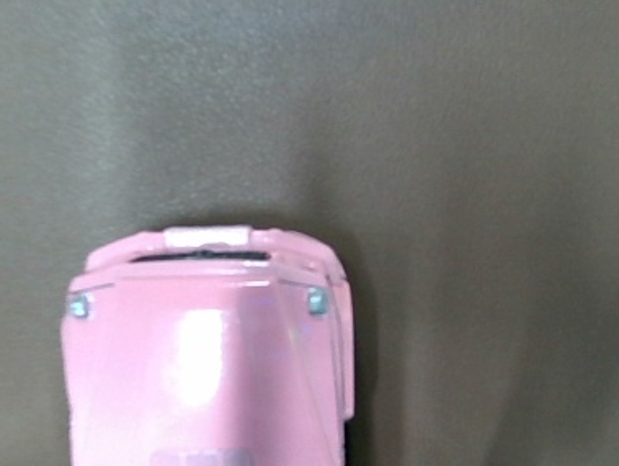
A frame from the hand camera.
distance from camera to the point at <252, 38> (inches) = 4.9
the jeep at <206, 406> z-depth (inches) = 4.2
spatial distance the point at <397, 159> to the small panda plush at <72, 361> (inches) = not in this picture
